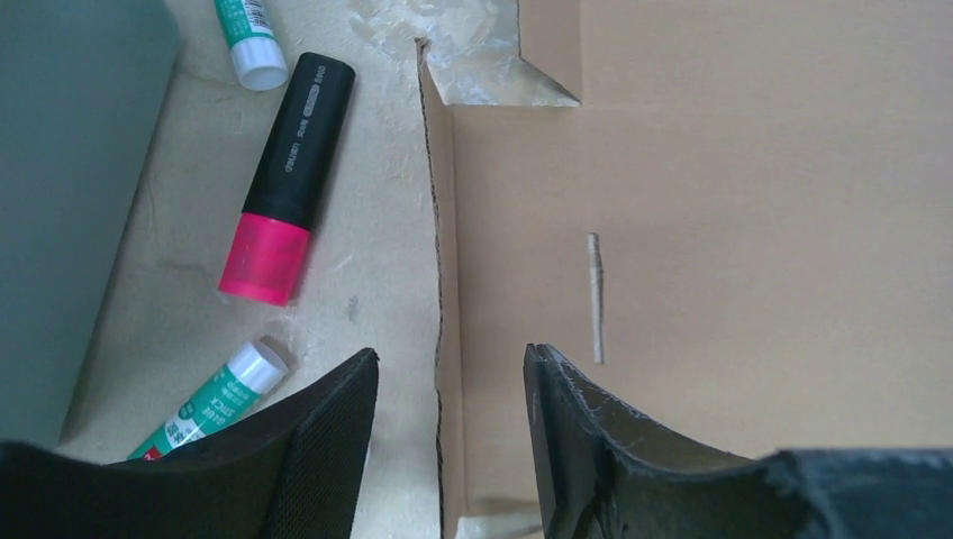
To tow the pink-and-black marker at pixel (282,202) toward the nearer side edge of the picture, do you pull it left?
yes
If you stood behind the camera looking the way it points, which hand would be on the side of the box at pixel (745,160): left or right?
right
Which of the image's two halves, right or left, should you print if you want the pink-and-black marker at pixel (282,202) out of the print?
right
